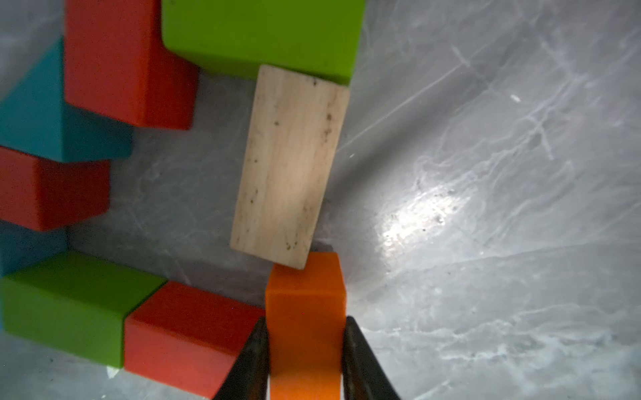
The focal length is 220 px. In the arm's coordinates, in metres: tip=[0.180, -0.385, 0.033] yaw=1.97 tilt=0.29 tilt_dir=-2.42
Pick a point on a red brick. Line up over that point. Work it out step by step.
Red brick: at (187, 332)
Spot straight below the gripper: (314, 326)
Offset right in the picture ≈ -0.055 m
Offset up in the picture ≈ -0.004 m
Picture right, in the arm's axes = (cos(yaw), sin(yaw)) = (cos(1.97), sin(1.97)) = (-0.389, 0.921)
Picture up, in the arm's axes = (-sin(yaw), cos(yaw)) = (-0.921, -0.389)
Move = offset right × picture right + offset up × picture up = -0.055 × (-0.389, 0.921) + (-0.004) × (-0.921, -0.389) = (0.025, -0.049) m
Target = tip + move = (0.180, -0.385) + (0.025, -0.049) = (0.205, -0.434) m
Length of the move = √(0.025² + (-0.049)²) = 0.055 m
Lined up before the move (within 0.02 m)? 0.055 ≥ 0.02, so no
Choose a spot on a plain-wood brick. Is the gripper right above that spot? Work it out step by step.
Plain-wood brick: at (289, 166)
Spot straight below the gripper: (314, 326)
Offset right in the picture ≈ -0.007 m
Offset up in the picture ≈ 0.064 m
Picture right, in the arm's axes = (cos(yaw), sin(yaw)) = (cos(1.97), sin(1.97)) = (-0.389, 0.921)
Picture up, in the arm's axes = (-sin(yaw), cos(yaw)) = (-0.921, -0.389)
Move = offset right × picture right + offset up × picture up = -0.007 × (-0.389, 0.921) + 0.064 × (-0.921, -0.389) = (-0.056, -0.031) m
Target = tip + move = (0.180, -0.385) + (-0.056, -0.031) = (0.124, -0.416) m
Length of the move = √((-0.056)² + (-0.031)²) = 0.064 m
Lined up (within 0.02 m)? 0.064 ≥ 0.02, so no
